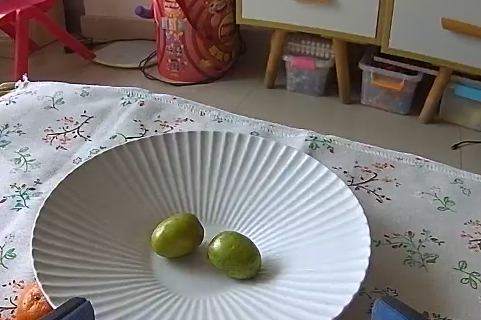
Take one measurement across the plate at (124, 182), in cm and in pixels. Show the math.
True size ≈ 20.0 cm
Opposite edges: (32, 255), (370, 243)
Apparent size = √((370 − 32)² + (255 − 243)²) = 338 px
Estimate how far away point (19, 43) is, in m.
1.199
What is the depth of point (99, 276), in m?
0.265
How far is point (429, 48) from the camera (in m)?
1.003
